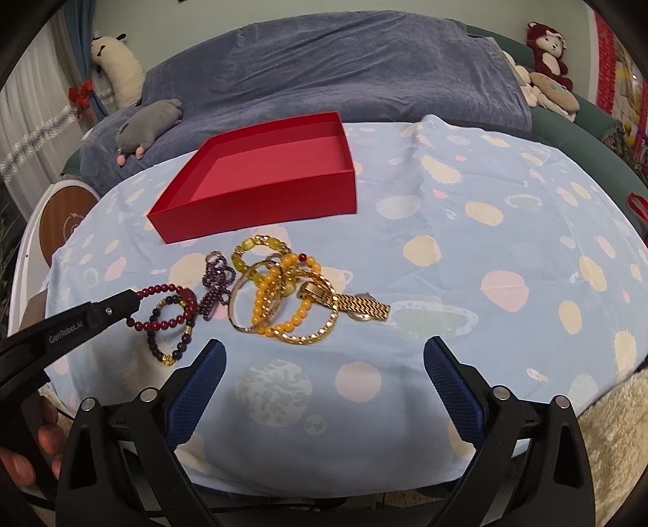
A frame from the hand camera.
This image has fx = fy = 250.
[request] What depth would a depth sensor at the camera report for pixel (218,309)?
[reply] 7.9 inches.
[request] I want to know how far pixel (235,303) is from the camera.
[reply] 8.0 inches.
[request] Camera-to-empty shallow red cardboard box at (259,202) range?
[reply] 9.3 inches.
[request] In the actual world, the empty shallow red cardboard box at (259,202) is how far from pixel (218,309)?
[reply] 4.4 inches.
[request] If you stretched a string from pixel (301,372) straight to pixel (390,484), how long would it be?
[reply] 3.7 inches.
[request] Given pixel (301,372) and pixel (190,322), return the one farther from the camera.
[reply] Pixel (190,322).
[request] How far off is pixel (371,304) from whoever took this picture?
[reply] 7.1 inches.
